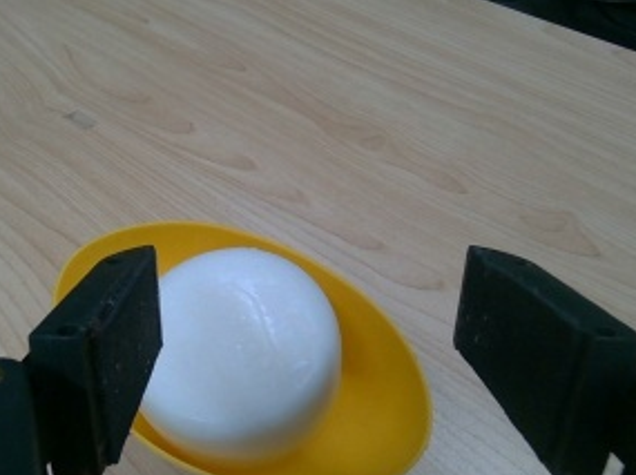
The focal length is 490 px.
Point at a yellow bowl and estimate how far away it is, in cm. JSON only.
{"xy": [367, 444], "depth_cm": 14.3}
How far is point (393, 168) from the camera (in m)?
0.26
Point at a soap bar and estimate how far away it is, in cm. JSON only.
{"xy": [244, 377], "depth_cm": 13.3}
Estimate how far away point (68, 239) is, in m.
0.24
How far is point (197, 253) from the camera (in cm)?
17.6
